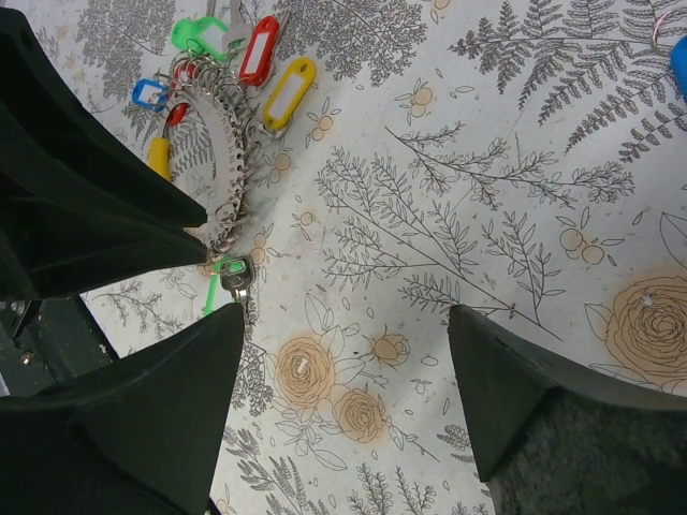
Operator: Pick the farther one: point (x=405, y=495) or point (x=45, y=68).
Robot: point (x=405, y=495)
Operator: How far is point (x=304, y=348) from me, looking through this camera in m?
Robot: 0.240 metres
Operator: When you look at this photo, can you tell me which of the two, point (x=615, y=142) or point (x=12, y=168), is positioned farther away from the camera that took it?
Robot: point (x=615, y=142)
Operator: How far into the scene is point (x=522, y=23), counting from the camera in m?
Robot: 0.201 metres
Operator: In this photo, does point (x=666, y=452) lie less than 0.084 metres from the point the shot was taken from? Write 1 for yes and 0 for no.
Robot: 1
